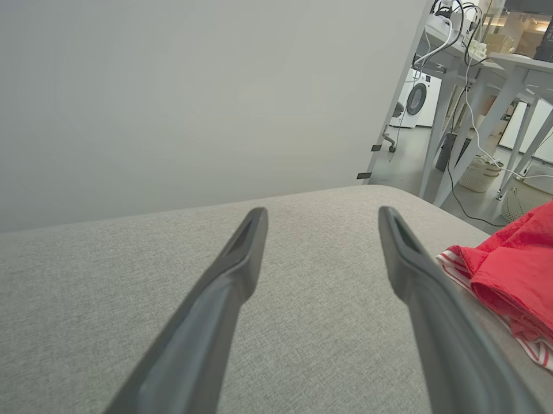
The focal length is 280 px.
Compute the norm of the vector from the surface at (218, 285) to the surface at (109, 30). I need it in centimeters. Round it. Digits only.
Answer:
48
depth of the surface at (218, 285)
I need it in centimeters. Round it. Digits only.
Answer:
7
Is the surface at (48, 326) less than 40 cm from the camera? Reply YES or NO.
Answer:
YES
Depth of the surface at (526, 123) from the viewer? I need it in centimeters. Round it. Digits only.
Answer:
170
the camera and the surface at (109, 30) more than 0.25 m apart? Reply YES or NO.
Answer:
YES
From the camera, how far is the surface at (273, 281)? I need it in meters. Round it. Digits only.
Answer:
0.26
